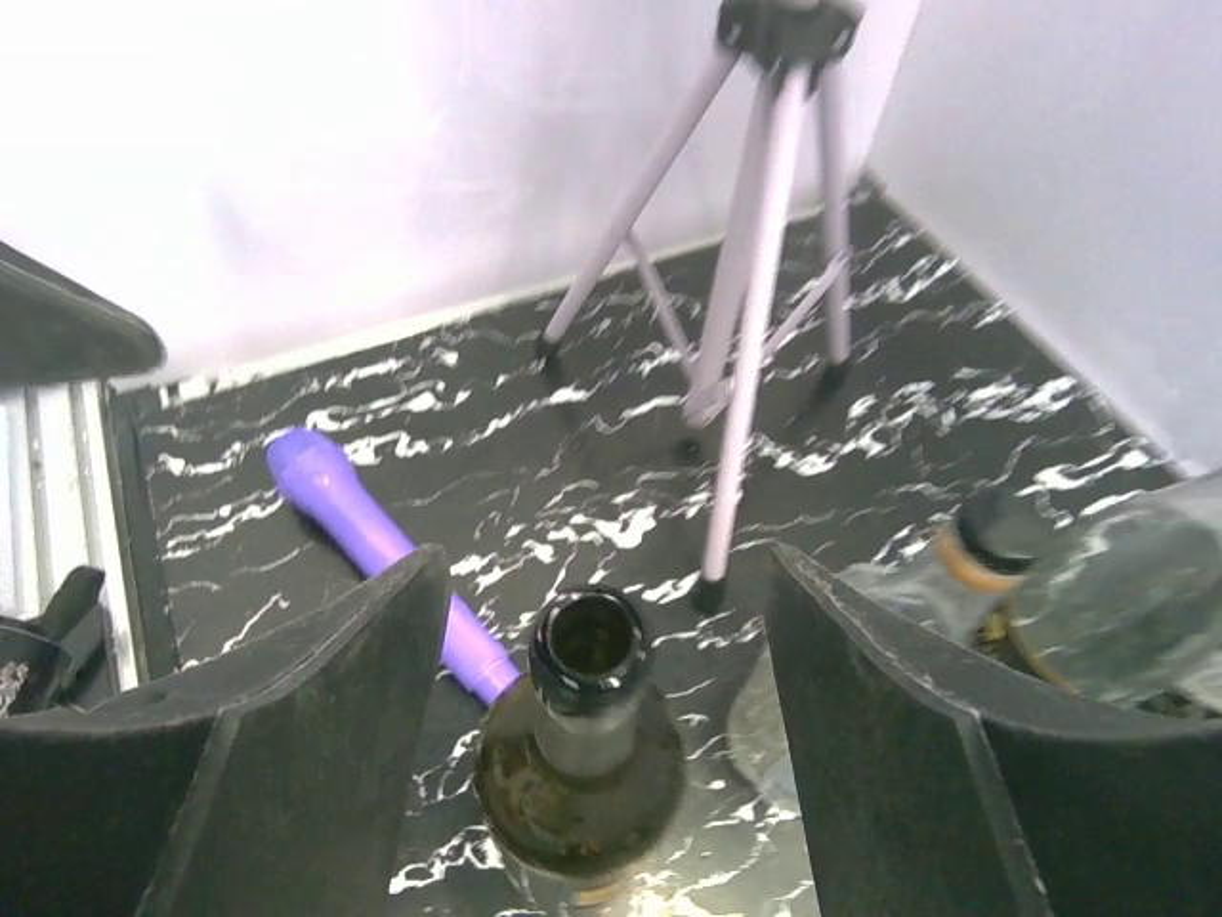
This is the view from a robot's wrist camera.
(1) Before I do anything, I need to know how wide the black cap located at x=587, y=644 is. In meters, please. Number only.
Solution: 0.026
(2) which one closer to camera, the black cap located at x=587, y=644 or the purple marker located at x=312, y=469?
Solution: black cap
